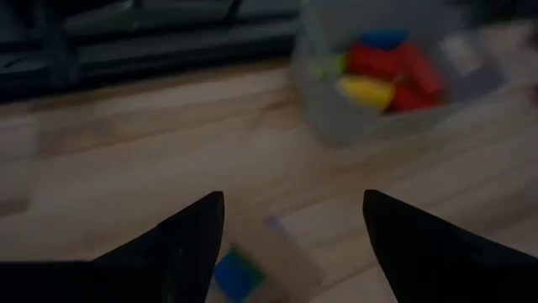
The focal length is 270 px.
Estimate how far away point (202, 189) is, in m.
0.248
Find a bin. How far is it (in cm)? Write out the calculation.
Position in the image: (346, 123)
Opposite edges: (291, 72), (503, 72)
Span in the image = 503 - 291 = 212 px
Actual span ≈ 21.8 cm
Depth = focal length * actual span / span in the image = 270 * 21.8 / 212 = 27.8 cm
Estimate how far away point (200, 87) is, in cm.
29.4
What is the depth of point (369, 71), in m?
0.318
